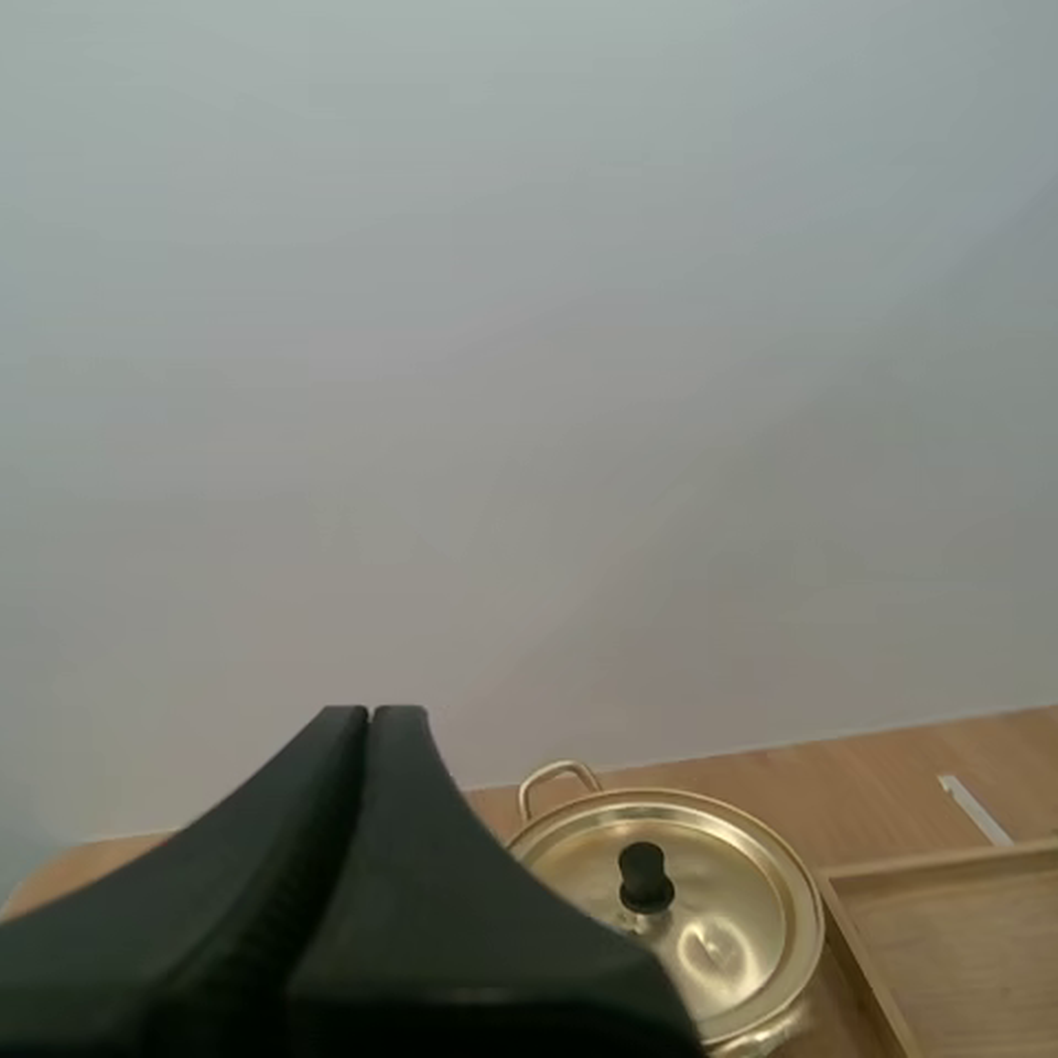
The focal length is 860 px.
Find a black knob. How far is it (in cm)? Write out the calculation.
Position in the image: (649, 891)
Edge pixels: (644, 842), (648, 913)
Apparent size = √((648 - 644)² + (913 - 842)²) = 71 px
Physical size ≈ 3.3 cm
Distance = focal length · physical size / apparent size = 860 · 3.3 / 71 = 40.0 cm
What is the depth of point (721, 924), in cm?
41.2
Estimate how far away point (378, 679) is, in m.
0.610
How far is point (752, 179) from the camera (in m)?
0.495
